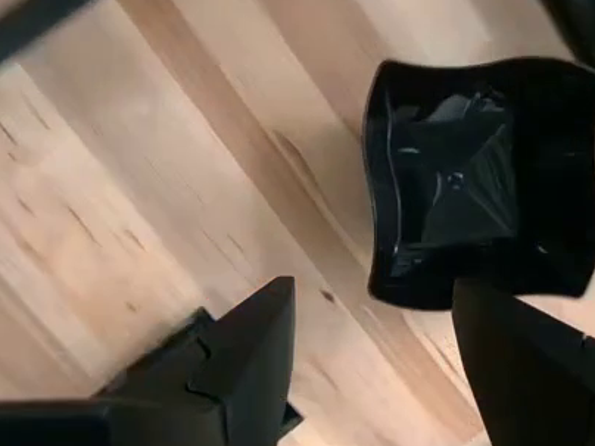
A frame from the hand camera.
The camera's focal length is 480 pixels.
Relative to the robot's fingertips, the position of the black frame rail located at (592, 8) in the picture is higher.
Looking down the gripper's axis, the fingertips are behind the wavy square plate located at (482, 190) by 3.5 inches.
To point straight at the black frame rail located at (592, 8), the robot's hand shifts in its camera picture up.
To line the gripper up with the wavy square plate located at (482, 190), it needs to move 1.9 inches right.
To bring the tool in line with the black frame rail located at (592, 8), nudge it right.
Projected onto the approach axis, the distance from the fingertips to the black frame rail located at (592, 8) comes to 4.0 inches.
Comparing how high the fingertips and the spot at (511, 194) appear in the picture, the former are lower.
